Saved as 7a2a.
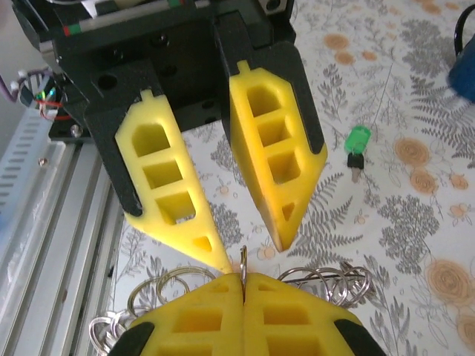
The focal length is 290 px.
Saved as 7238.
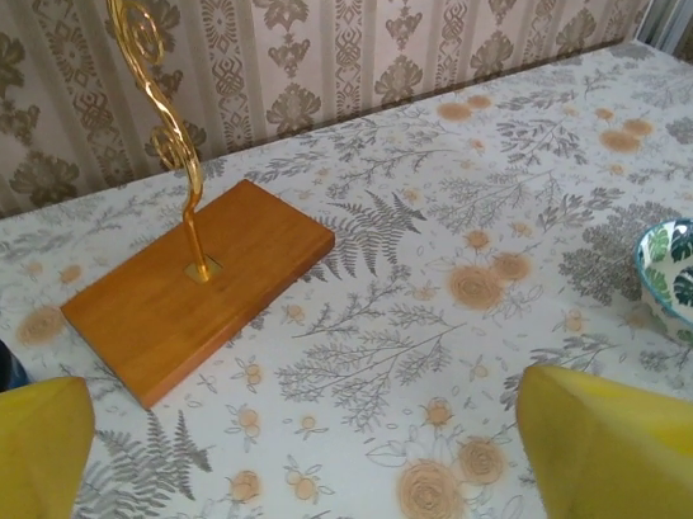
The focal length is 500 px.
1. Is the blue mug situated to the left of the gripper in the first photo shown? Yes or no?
No
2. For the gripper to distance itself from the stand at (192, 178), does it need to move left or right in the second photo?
right
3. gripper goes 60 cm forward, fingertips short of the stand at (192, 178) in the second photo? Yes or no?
No
